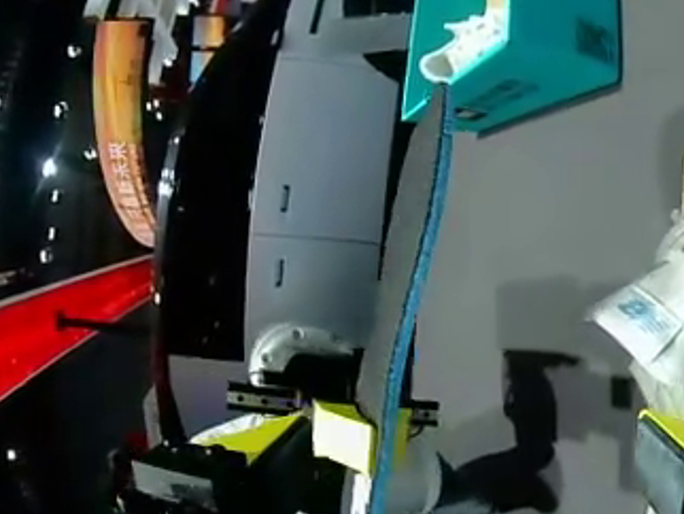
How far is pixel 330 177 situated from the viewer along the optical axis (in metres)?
2.683

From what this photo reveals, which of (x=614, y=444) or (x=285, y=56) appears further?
(x=285, y=56)

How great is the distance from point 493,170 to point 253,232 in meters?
2.132

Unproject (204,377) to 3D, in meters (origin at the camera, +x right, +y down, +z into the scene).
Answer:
(-0.899, 0.730, 2.702)

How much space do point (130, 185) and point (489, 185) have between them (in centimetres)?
444.8

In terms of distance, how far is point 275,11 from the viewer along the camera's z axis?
8.472 ft

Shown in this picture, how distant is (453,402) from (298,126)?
7.162 feet

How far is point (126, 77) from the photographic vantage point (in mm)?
4232

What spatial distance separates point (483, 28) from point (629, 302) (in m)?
0.427

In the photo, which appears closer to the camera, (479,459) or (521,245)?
(521,245)

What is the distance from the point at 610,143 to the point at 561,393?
0.956 feet

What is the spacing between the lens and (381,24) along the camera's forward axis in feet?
2.569

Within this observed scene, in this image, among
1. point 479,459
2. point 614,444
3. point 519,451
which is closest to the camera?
point 614,444

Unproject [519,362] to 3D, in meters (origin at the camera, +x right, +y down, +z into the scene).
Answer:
(0.234, 0.144, 0.563)

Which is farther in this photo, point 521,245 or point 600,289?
point 521,245

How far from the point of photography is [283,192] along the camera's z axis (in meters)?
2.659

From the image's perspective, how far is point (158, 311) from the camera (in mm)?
2689

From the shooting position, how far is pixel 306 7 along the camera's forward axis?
102.00 inches

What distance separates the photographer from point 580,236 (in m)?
0.442

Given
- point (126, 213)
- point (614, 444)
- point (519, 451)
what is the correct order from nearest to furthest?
point (614, 444) → point (519, 451) → point (126, 213)

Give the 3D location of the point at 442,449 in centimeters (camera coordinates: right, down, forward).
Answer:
(18.4, 38.6, 82.9)

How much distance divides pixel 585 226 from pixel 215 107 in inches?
101.76

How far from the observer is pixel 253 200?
2643 mm
